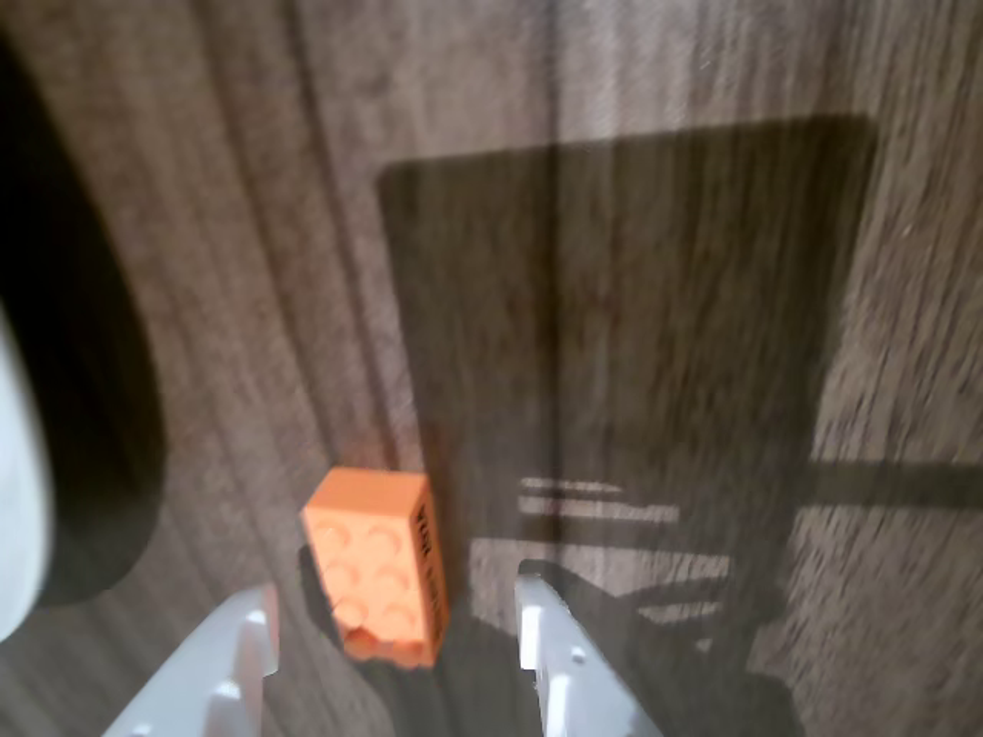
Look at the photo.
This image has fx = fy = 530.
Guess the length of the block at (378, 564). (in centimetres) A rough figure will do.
4 centimetres
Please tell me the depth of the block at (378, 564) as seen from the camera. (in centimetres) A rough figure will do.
9 centimetres
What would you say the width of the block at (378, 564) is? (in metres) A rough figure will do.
0.02 metres
